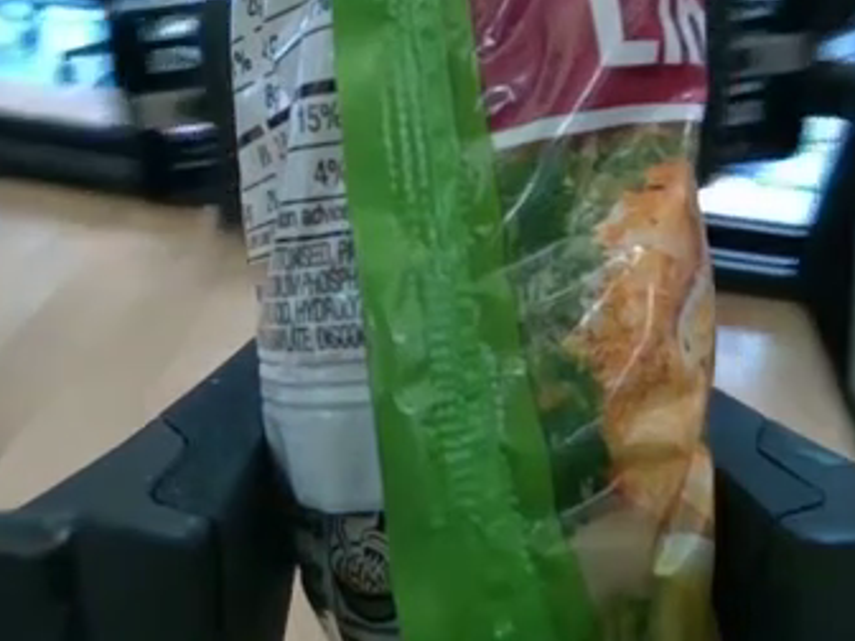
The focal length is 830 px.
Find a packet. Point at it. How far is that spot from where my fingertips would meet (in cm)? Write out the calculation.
Where the fingertips would meet: at (432, 346), depth ≈ 11.0 cm
Packet: at (469, 16), depth ≈ 6.8 cm
Forward = object depth − fingertip depth = 6.8 − 11.0 = -4.2 cm
Right of the fingertips ≈ -0.1 cm
Down from the fingertips ≈ -3.4 cm
Distance = √(forward² + right² + down²) = √((-4.2)² + (-0.1)² + (-3.4)²) = 5.4 cm
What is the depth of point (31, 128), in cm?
69.4
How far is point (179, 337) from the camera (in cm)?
49.8
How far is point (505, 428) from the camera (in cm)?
6.5
